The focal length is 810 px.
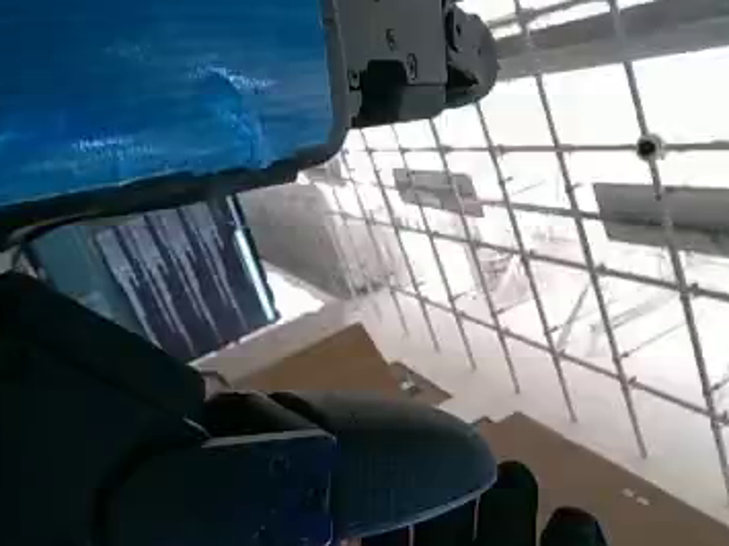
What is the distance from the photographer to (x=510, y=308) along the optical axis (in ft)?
14.108

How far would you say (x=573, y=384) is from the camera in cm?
397.3

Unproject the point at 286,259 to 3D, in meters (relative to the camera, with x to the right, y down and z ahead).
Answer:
(-0.535, -0.089, 5.523)

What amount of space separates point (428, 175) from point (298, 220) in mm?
1232

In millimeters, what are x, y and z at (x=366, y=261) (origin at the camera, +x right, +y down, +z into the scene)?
(12, -73, 5417)

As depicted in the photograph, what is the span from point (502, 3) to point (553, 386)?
74.37 inches

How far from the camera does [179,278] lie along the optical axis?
4.047ft

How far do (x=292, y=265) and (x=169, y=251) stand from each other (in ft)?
14.174

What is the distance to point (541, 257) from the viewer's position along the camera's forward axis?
3822 millimetres

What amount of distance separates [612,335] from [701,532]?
1157mm

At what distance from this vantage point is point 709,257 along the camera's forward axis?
3.012 metres

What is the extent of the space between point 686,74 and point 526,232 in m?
1.299

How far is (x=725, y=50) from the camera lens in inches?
102.40

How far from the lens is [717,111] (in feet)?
8.944

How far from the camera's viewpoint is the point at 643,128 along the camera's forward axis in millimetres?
3003

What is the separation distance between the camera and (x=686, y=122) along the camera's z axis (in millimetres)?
2859

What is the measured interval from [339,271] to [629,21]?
9.760 feet

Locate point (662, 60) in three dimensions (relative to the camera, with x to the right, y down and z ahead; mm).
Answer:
(1038, -741, 2845)
